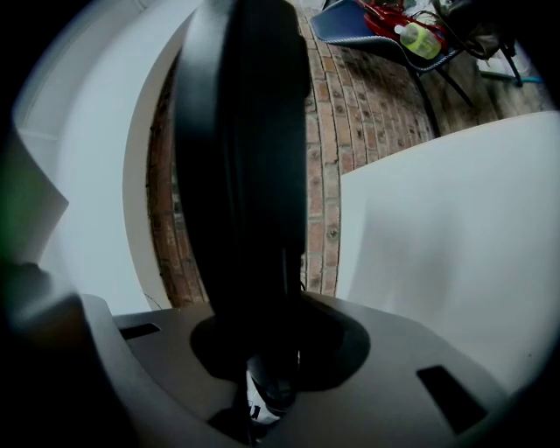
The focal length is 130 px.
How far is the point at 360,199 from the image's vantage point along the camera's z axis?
0.33 meters

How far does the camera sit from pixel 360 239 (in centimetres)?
34.1

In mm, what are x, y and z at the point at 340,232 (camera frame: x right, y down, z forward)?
(211, 30, 442)

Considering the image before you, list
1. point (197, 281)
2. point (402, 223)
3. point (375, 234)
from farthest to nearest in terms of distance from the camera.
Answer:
point (197, 281)
point (375, 234)
point (402, 223)

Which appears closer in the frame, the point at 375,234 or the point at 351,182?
the point at 375,234

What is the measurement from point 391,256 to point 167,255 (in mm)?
711

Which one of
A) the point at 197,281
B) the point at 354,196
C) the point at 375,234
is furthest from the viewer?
the point at 197,281

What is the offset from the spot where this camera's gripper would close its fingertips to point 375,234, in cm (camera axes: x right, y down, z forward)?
(23.7, -2.8, 17.4)

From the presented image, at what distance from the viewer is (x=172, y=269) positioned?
0.43m

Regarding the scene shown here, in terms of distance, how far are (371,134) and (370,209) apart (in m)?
0.35

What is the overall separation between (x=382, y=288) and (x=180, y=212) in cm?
64.7

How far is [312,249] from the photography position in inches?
17.52

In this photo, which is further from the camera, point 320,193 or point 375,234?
point 320,193

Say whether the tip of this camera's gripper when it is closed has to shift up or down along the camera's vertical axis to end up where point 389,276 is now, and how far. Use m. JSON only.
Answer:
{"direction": "down", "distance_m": 0.063}

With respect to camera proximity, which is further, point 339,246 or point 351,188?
point 339,246

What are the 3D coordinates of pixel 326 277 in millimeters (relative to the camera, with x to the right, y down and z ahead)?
(173, 202, 462)

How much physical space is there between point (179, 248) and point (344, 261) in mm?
597

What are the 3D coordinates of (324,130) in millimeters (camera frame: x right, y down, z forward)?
(151, -323, 394)

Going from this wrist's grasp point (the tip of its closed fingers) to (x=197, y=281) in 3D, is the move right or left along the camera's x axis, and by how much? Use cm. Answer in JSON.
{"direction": "left", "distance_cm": 31.5}

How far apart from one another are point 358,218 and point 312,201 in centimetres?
15.1

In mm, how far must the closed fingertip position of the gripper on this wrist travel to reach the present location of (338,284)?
461

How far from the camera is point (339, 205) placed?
0.43 meters

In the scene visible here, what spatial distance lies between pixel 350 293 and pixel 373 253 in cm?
18.3

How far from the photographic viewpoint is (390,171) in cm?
21.8

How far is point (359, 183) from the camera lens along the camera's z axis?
1.066ft

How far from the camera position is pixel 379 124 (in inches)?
15.52

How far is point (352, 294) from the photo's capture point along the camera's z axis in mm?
374
